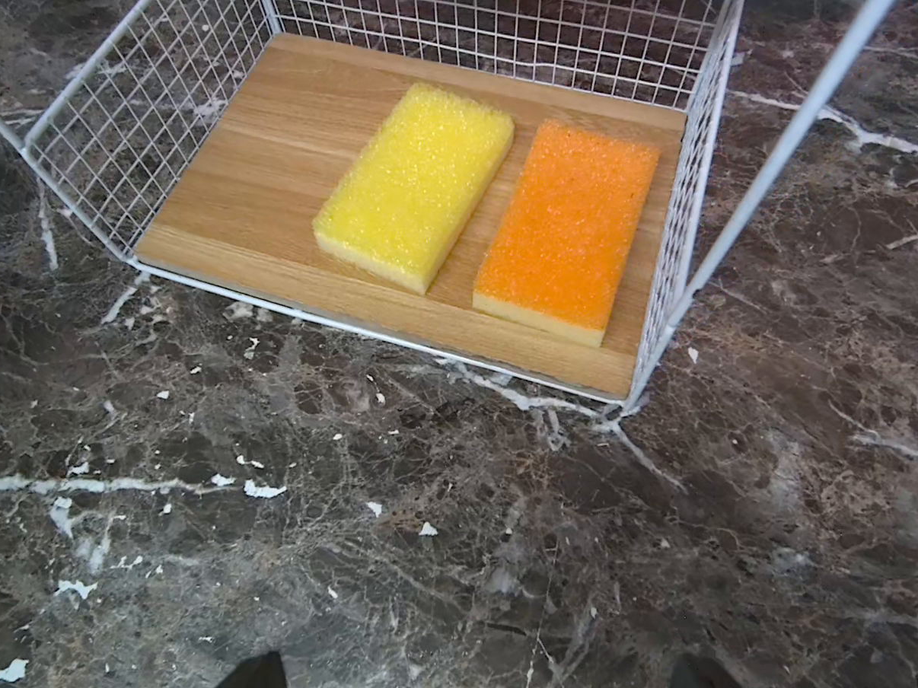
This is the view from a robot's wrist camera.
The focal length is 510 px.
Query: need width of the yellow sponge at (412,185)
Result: Approx. 73 mm
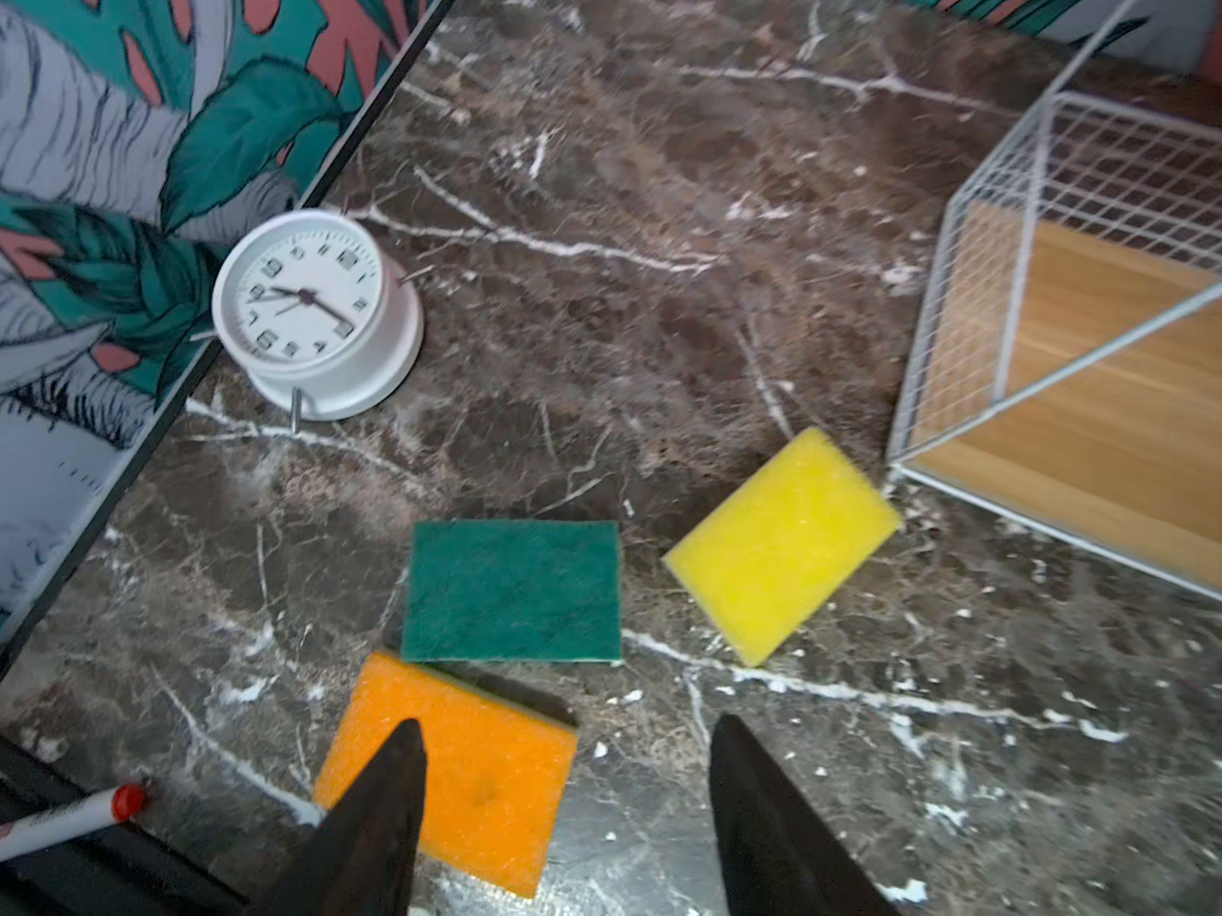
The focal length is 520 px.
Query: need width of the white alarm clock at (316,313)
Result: Approx. 101 mm
